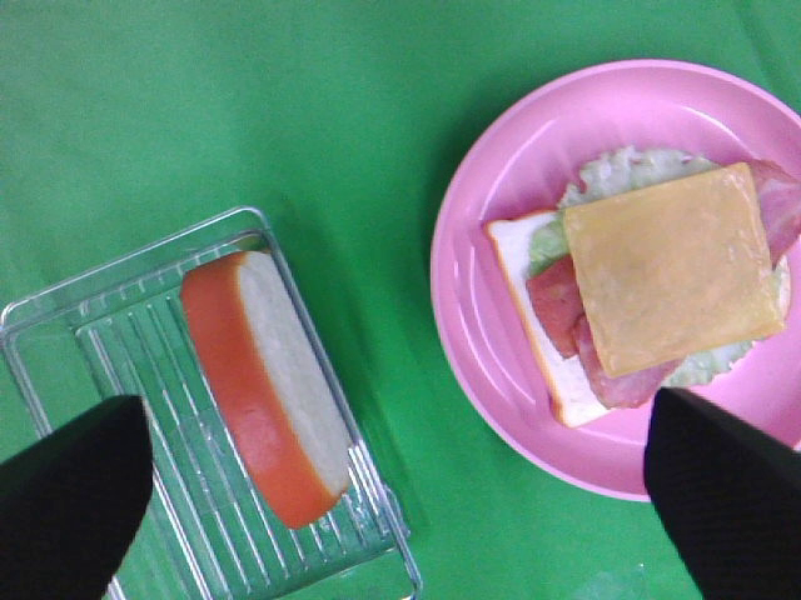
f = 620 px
is the tray near (x=102, y=334) left or right of the plate near (x=691, y=106) in this picture? Left.
Looking through the camera, how would the cheese square near (x=671, y=256) have to move, left/right, up/down and forward/back, to end up at the plate near (x=691, y=106)? Roughly is fine. Right by 1 inch, up by 3 inches, forward by 1 inch.
Picture the gripper moving 3 inches forward the way it points: would its fingertips end up short of the tray near (x=102, y=334)? Yep.
